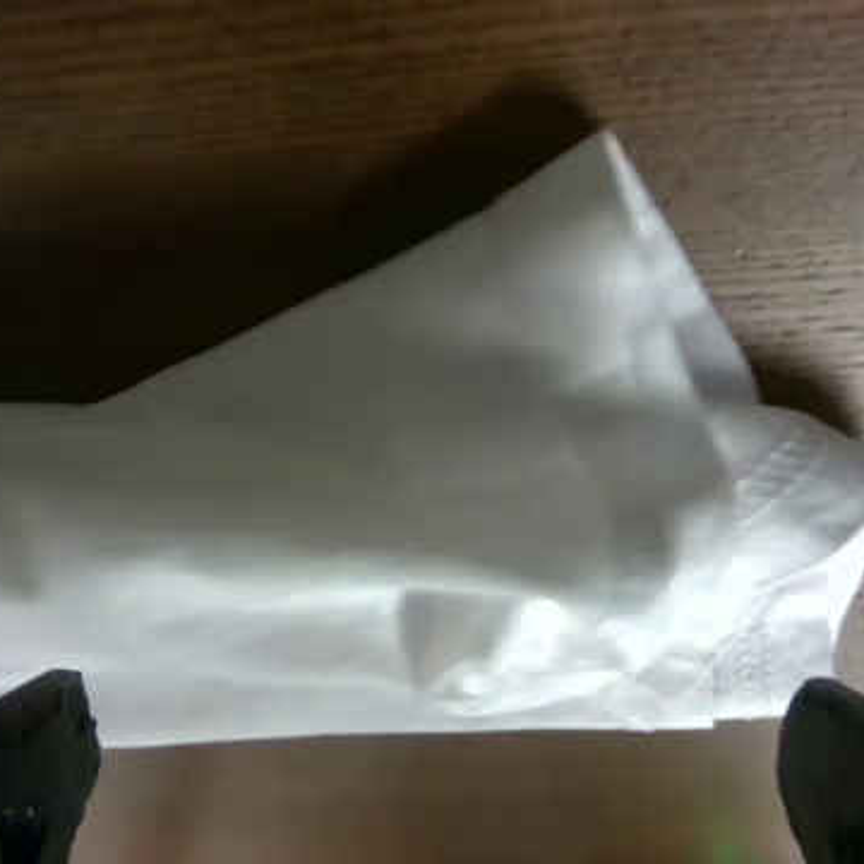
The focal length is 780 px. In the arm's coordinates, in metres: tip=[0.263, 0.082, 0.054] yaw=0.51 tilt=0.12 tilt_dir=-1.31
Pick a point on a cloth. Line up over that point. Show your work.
Cloth: pixel (457, 514)
Where the gripper would land: (445, 504)
Offset right in the picture ~ 0.002 m
Offset up in the picture ~ -0.002 m
Picture right, in the arm's axes = (cos(yaw), sin(yaw)) = (cos(0.51), sin(0.51)) = (0.873, 0.488)
Picture up, in the arm's axes = (-sin(yaw), cos(yaw)) = (-0.488, 0.873)
Move = offset right * picture right + offset up * picture up = 0.002 * (0.873, 0.488) + (-0.002) * (-0.488, 0.873) = (0.003, -0.001) m
Goal = tip + move = (0.263, 0.082) + (0.003, -0.001) = (0.266, 0.081) m
Length of the move = sqrt(0.003**2 + (-0.001)**2) = 0.003 m
Lined up already (within 0.02 m)? 0.003 < 0.02, so yes
